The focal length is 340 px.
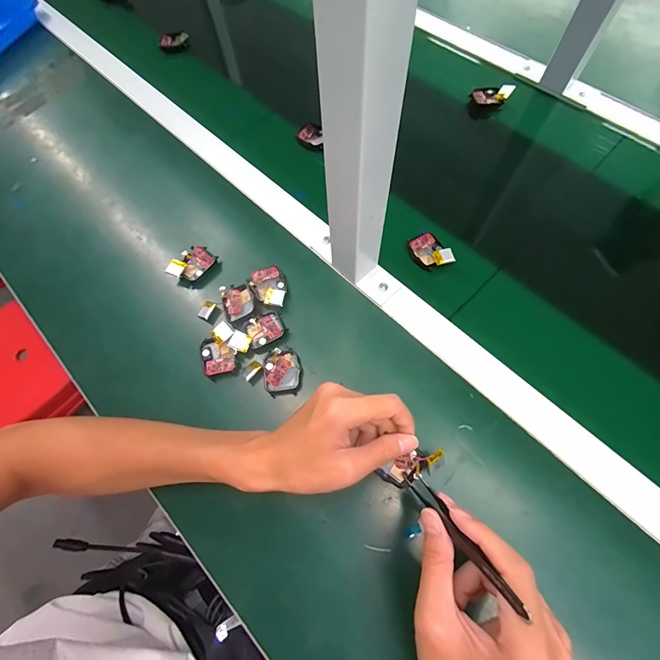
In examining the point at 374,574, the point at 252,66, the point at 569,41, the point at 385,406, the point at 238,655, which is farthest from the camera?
the point at 252,66

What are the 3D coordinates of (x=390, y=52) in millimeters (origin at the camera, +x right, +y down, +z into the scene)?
(33, -152, 184)

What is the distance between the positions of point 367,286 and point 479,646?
31.1cm

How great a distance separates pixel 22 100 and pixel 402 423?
75.8 centimetres

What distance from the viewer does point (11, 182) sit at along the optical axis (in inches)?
18.77

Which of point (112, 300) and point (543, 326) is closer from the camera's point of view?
point (543, 326)

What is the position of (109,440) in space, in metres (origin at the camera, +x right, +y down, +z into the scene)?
(-0.185, 0.093, 0.283)

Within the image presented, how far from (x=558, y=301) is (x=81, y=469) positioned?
1071mm

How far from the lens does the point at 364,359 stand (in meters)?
0.371

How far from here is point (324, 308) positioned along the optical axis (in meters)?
0.395

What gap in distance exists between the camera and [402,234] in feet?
1.347

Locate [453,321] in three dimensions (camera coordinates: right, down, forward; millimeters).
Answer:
(141, -10, 384)

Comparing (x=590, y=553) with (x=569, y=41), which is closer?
(x=590, y=553)

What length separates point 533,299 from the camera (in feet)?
1.231

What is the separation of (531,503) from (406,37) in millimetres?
371

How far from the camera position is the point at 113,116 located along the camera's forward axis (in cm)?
51.6

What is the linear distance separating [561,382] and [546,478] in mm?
102

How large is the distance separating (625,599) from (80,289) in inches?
24.54

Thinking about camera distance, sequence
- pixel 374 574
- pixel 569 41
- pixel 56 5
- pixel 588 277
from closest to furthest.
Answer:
pixel 374 574 < pixel 569 41 < pixel 56 5 < pixel 588 277

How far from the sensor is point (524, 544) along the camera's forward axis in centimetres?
30.0

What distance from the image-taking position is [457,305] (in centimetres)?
38.7

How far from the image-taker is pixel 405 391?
1.155 ft
